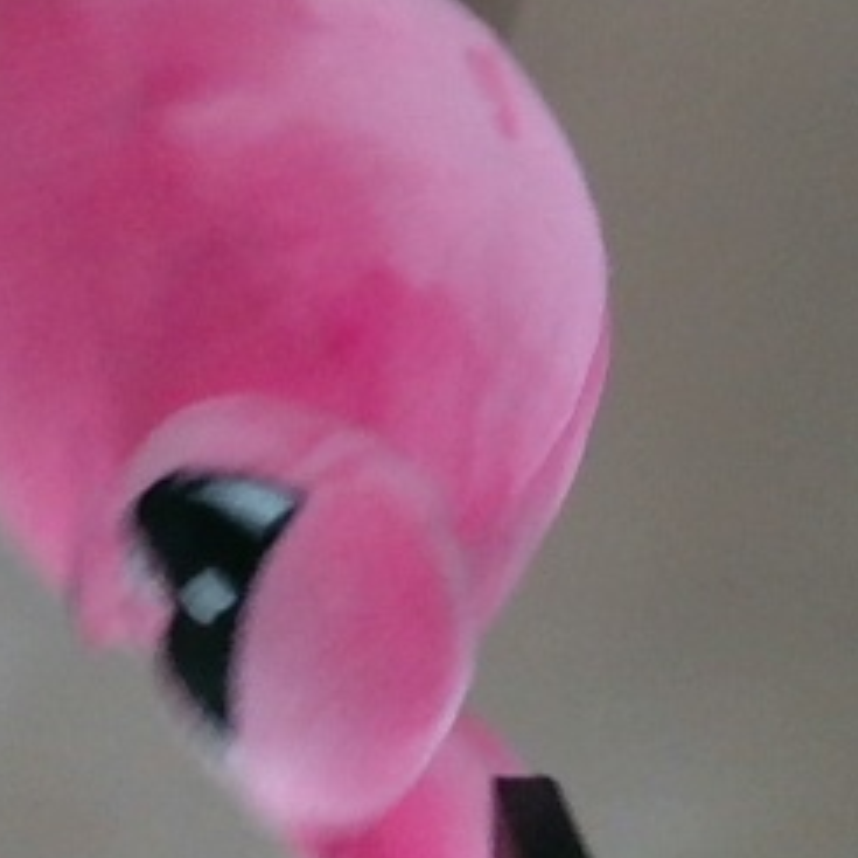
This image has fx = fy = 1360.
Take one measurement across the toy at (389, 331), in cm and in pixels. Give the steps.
Physical size ~ 11.5 cm
Edges: (75, 619), (574, 163)
Apparent size = sqrt((574 - 75)**2 + (619 - 163)**2) = 676 px
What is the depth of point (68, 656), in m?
0.47
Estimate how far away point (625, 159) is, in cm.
40.0
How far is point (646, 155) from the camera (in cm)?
40.1
